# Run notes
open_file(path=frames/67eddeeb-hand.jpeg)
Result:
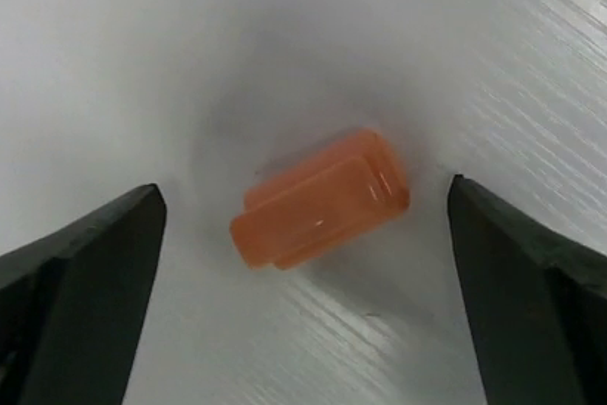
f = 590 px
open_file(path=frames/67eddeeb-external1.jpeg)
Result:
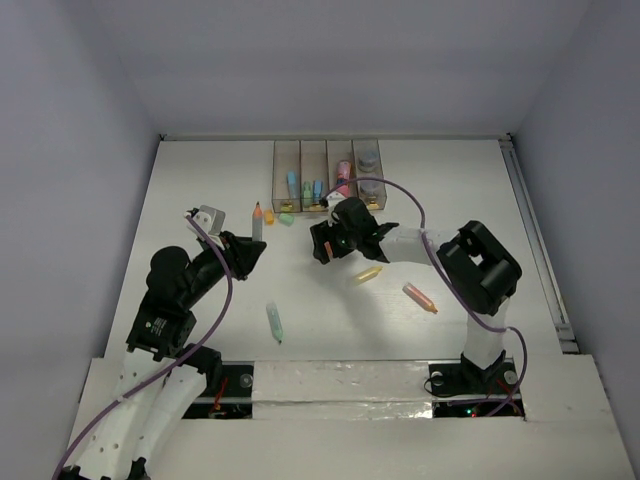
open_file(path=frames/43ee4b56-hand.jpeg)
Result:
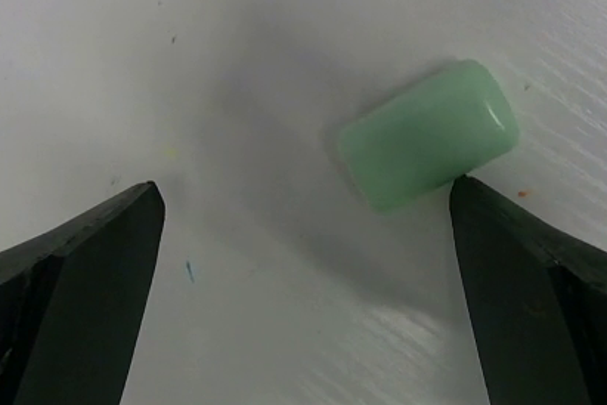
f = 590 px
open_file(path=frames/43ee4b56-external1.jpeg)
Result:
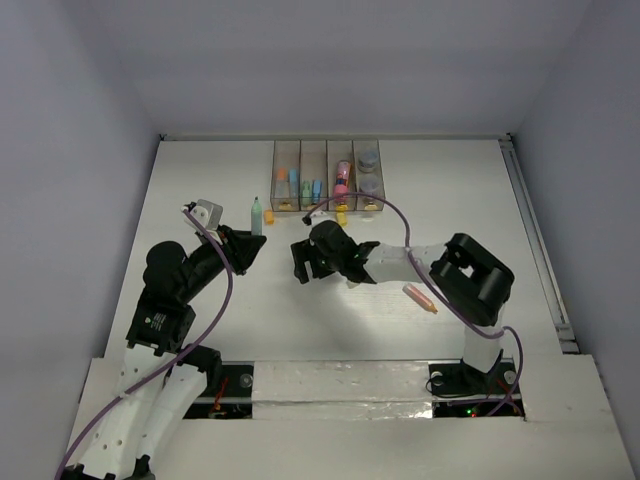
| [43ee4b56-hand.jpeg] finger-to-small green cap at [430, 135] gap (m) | 0.035 |
